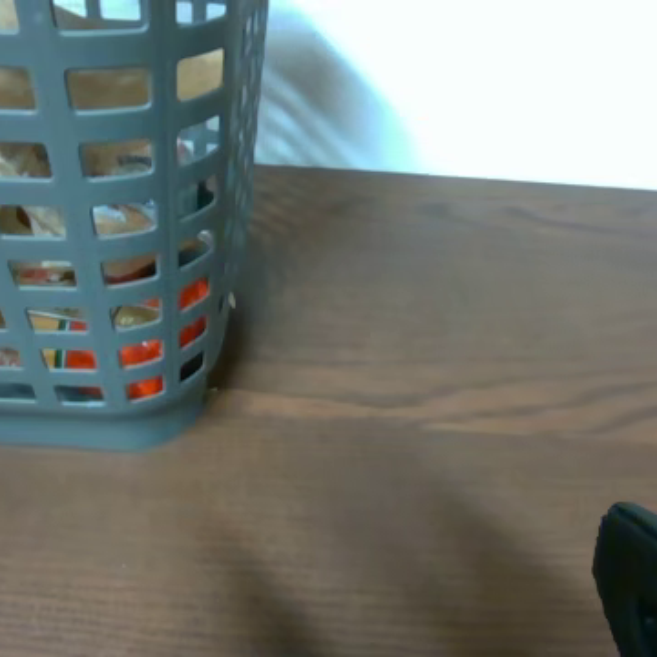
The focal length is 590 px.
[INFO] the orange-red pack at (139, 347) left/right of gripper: left
